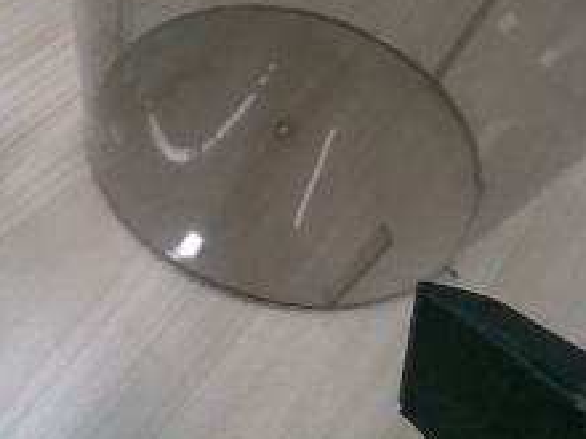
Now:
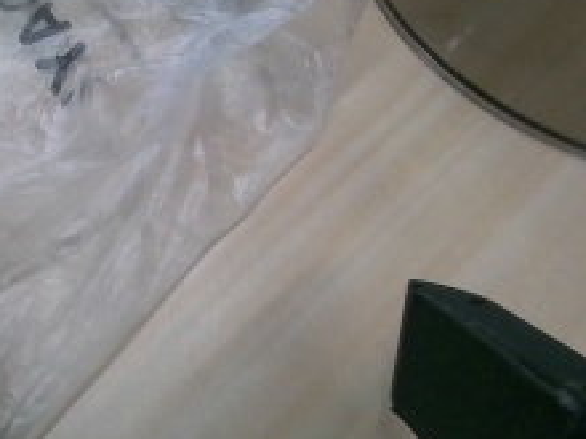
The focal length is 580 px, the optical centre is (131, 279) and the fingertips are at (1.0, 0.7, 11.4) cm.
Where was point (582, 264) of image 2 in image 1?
[266, 412]
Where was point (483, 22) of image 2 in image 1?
[191, 198]
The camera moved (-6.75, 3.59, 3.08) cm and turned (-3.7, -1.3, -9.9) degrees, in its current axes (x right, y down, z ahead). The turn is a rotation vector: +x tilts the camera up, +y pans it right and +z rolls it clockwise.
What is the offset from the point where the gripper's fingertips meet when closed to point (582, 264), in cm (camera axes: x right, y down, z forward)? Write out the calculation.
Same point in image 1: (266, 412)
Lens distortion: small
With the camera's turn undone = (266, 412) rotated by (3.7, 1.3, 9.9) degrees = (256, 396)
Disparity in x = 256 − 582 = -326 px
Pixels from centre = 256 − 131 = 125 px
Depth = (focal length × move right − pixels from centre × move ahead) / disparity = (580 × (-6.75) − 125 × 3.08) / (-326) = (-3915 − 385) / (-326) = -4300 / (-326) = 13.2 cm
Right of the camera = (x − centre x) × depth / focal length = (582 − 131) × 13.2 / 580 = 10.3 cm
Down from the camera = (y − centre y) × depth / focal length = (264 − 279) × 13.2 / 580 = -0.3 cm
Offset = (right, down, depth) − fingertips = (10.3, -0.3, 13.2) − (1.0, 0.7, 11.4) = (9.3, -1.0, 1.8) cm
Between the fingers? no
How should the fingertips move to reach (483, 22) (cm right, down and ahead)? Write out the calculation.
Same point in image 1: (191, 198)
Lens distortion: small
With the camera's turn undone = (191, 198) rotated by (3.7, 1.3, 9.9) degrees = (221, 172)
Disparity in x = 221 − 483 = -262 px
Pixels from centre = 221 − 131 = 90 px
Depth = (focal length × move right − pixels from centre × move ahead) / disparity = (580 × (-6.75) − 90 × 3.08) / (-262) = (-3915 − 277.2) / (-262) = -4192.2 / (-262) = 16.0 cm
Right of the camera = (x − centre x) × depth / focal length = (483 − 131) × 16.0 / 580 = 9.7 cm
Down from the camera = (y − centre y) × depth / focal length = (22 − 279) × 16.0 / 580 = -7.1 cm
Offset = (right, down, depth) − fingertips = (9.7, -7.1, 16.0) − (1.0, 0.7, 11.4) = (8.7, -7.8, 4.6) cm
Between the fingers? no
